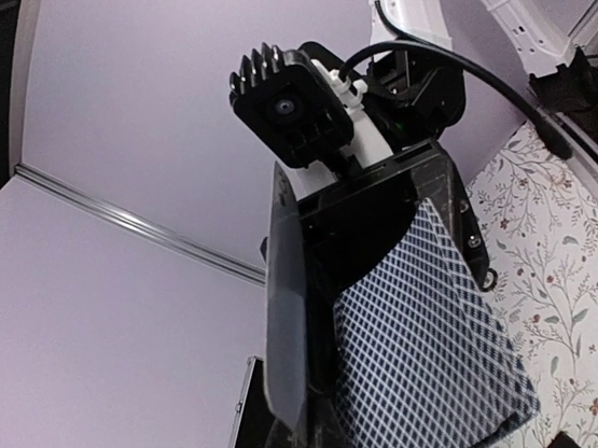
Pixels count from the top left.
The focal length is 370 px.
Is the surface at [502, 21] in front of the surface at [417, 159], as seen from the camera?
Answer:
No.
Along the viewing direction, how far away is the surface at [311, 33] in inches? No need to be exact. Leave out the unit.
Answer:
22
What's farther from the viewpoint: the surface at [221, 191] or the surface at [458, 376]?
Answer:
surface at [221, 191]
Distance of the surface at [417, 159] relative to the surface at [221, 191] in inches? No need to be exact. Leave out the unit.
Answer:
26
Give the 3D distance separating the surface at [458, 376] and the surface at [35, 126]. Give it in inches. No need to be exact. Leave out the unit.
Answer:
37
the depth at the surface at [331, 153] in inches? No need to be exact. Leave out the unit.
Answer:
6
